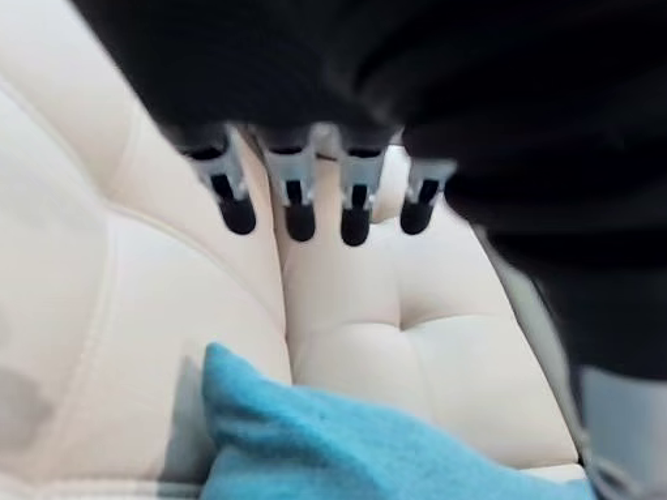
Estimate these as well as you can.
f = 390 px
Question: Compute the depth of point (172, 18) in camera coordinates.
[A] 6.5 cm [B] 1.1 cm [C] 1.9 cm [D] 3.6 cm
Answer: A

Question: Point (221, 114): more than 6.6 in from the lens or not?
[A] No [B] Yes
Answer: A

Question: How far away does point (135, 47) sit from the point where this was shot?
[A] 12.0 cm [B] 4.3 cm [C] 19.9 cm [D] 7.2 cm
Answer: D

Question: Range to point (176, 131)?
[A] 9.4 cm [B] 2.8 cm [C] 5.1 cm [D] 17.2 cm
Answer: A

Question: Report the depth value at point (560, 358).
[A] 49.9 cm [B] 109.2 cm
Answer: A

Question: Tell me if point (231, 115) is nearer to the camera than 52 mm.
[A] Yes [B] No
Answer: B

